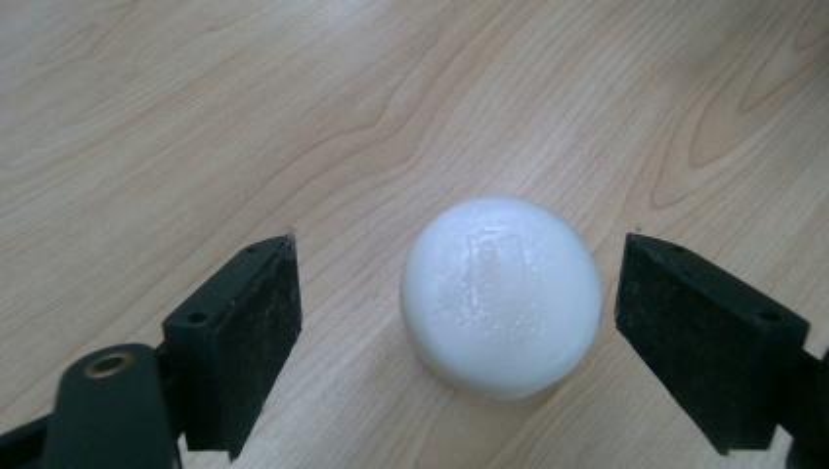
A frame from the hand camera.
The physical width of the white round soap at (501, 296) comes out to 2.4 inches.
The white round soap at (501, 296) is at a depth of 5.1 inches.
